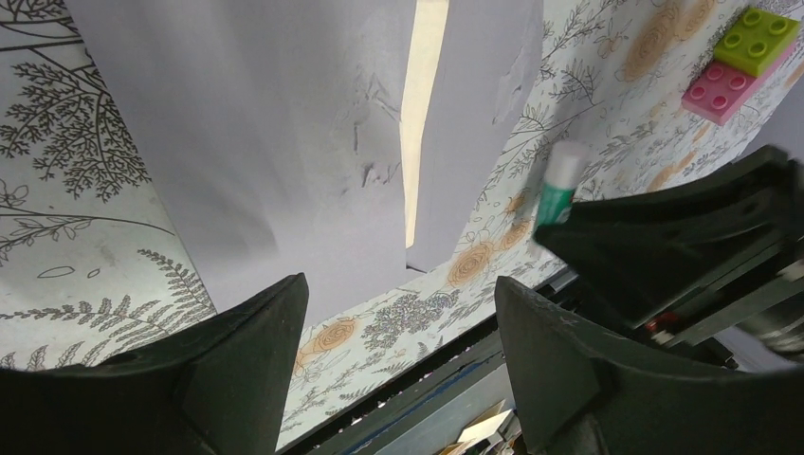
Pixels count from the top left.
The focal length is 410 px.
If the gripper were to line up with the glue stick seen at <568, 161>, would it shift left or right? Right.
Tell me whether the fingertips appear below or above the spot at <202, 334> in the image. Above.
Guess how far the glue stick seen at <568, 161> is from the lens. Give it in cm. About 23.2 cm.
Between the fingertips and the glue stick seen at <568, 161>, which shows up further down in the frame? The fingertips.
